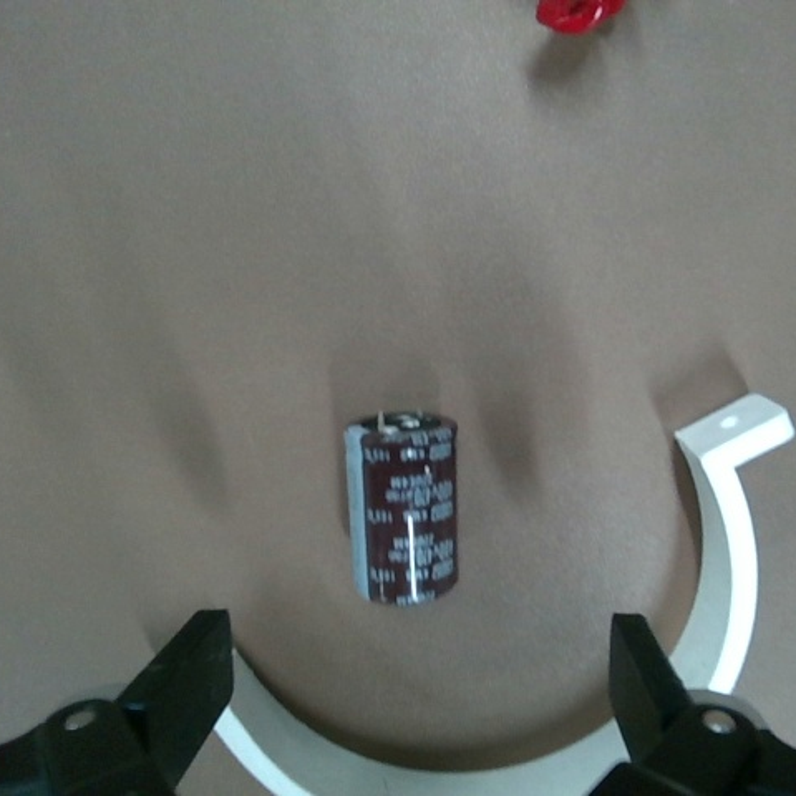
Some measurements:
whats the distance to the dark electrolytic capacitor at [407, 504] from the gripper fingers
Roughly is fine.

4 cm.

